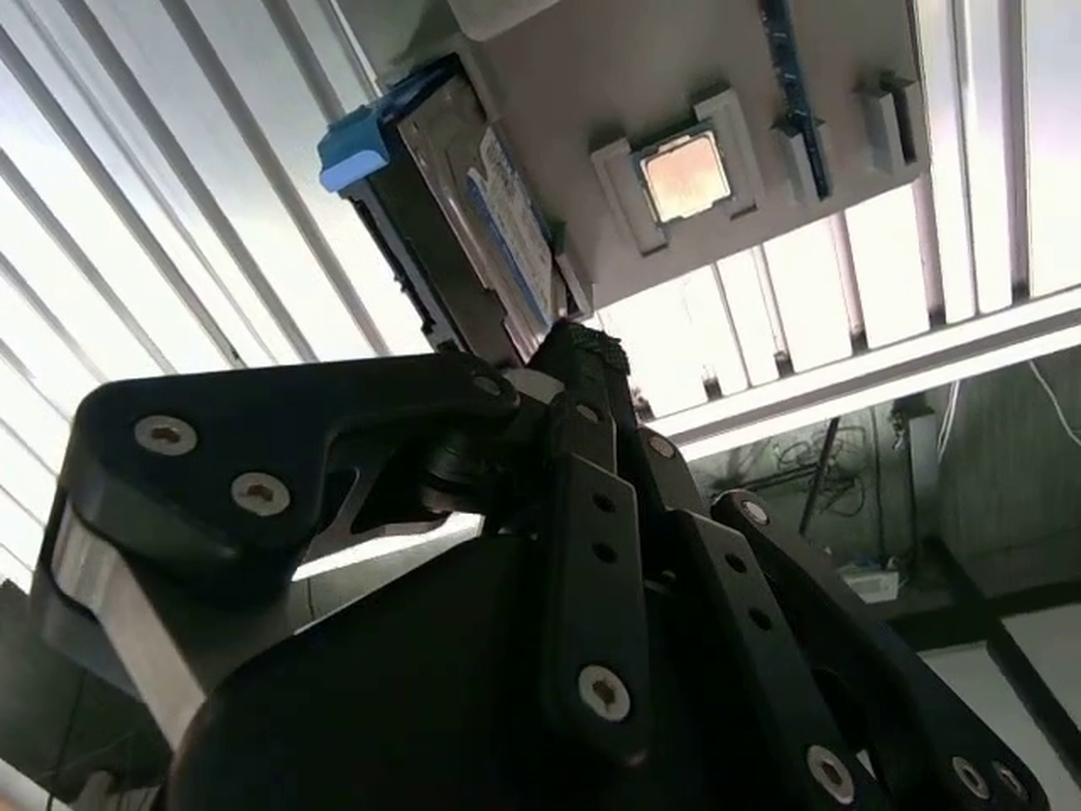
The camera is 32.2 centimetres above the table.
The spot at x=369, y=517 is 24.5 centimetres above the table.
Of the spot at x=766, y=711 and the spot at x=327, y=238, the spot at x=327, y=238 is lower.
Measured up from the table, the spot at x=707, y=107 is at 1.9 centimetres.
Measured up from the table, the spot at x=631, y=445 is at 22.0 centimetres.
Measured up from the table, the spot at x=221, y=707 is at 29.0 centimetres.
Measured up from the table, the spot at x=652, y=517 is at 23.9 centimetres.
